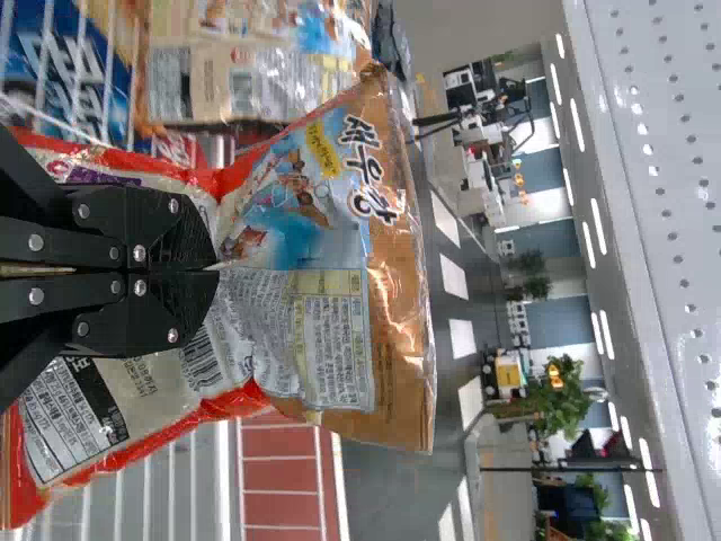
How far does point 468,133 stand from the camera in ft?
23.064

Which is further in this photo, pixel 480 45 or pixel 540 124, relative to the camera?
pixel 540 124

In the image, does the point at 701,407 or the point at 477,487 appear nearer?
the point at 701,407

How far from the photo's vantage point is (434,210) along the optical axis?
5.883 meters

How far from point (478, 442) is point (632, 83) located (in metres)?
5.585

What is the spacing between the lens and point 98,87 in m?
0.382

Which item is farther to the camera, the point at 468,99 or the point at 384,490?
the point at 468,99

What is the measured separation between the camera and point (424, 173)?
5.705 metres

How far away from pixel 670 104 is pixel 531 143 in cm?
782.4

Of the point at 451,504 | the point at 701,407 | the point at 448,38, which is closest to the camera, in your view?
the point at 701,407

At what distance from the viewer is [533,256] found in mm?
7478

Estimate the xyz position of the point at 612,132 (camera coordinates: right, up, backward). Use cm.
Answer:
(17.8, 9.8, -31.8)

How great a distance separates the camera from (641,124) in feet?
1.024

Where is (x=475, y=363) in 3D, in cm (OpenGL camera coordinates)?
(158.8, -138.0, -638.9)

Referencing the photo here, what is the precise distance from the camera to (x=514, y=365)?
264.08 inches

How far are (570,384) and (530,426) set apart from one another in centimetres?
89.6

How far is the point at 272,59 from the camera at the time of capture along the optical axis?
1.200ft

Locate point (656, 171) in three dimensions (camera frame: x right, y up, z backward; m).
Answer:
(0.201, 0.067, -0.304)

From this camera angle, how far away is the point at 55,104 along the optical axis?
375mm

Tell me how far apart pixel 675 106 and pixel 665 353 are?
6.73 inches

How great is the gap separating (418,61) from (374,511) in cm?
274.9

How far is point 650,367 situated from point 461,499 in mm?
4897

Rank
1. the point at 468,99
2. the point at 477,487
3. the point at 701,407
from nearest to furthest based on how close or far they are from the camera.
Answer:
the point at 701,407 → the point at 477,487 → the point at 468,99
